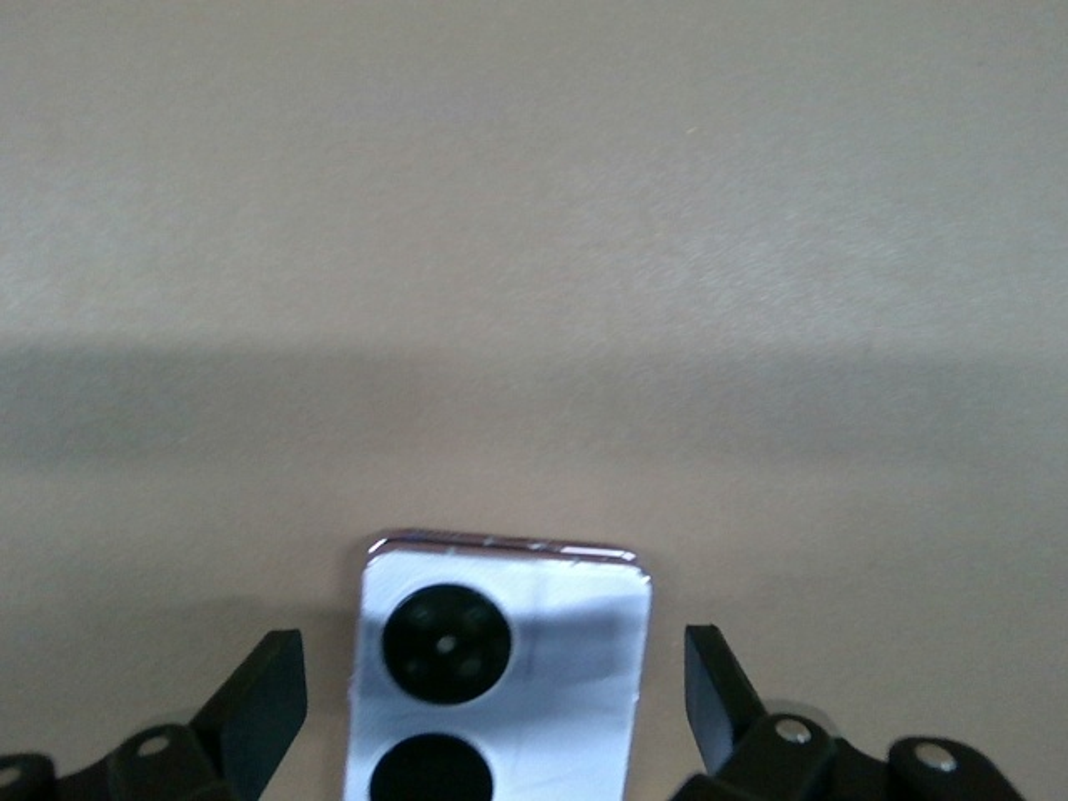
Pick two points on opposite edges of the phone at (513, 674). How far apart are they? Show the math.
True size ~ 7.2 cm
Opposite edges: (356, 662), (639, 685)
Size in the image = sqrt((639 - 356)**2 + (685 - 662)**2) = 284 px
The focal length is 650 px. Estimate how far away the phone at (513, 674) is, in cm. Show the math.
Depth = focal length * true size / size in the image = 650 * 7.2 / 284 = 16.5 cm
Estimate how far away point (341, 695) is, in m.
0.173
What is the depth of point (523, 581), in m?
0.162
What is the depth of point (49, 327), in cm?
15.6
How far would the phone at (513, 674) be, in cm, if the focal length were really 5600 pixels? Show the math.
Depth = focal length * true size / size in the image = 5600 * 7.2 / 284 = 142.0 cm
